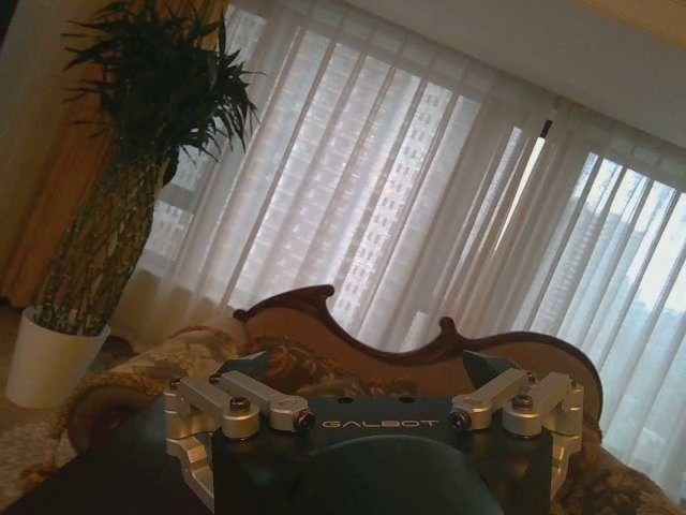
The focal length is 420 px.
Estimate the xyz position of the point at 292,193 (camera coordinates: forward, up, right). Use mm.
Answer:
(2473, 404, -307)

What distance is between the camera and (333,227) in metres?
2.480

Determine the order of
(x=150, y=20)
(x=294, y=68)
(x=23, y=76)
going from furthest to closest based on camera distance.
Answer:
(x=294, y=68) > (x=23, y=76) > (x=150, y=20)

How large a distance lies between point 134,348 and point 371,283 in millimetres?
1456

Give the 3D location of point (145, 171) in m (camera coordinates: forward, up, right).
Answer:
(1.740, 0.379, -0.825)

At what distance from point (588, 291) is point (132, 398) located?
2484 mm

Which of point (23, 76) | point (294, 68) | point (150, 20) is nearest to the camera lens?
point (150, 20)

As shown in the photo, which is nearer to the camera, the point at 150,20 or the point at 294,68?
the point at 150,20

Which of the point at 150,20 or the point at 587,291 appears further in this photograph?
the point at 587,291

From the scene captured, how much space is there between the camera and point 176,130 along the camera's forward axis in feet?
5.691

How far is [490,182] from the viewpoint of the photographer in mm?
2480

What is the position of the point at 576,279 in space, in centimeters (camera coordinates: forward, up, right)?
(251.1, -10.0, 138.5)

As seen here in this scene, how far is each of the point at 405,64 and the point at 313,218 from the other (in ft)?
3.405

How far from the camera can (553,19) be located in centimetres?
167.7

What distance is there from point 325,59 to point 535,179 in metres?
1.419

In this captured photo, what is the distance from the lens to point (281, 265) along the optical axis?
8.163 feet

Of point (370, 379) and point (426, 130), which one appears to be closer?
point (370, 379)

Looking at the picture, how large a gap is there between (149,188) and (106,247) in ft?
0.964

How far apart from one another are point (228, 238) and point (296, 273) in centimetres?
44.5

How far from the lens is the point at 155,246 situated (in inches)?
98.33

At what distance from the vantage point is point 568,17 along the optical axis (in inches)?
63.97

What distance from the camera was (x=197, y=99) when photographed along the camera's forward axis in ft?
5.569

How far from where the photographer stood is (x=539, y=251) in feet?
8.230
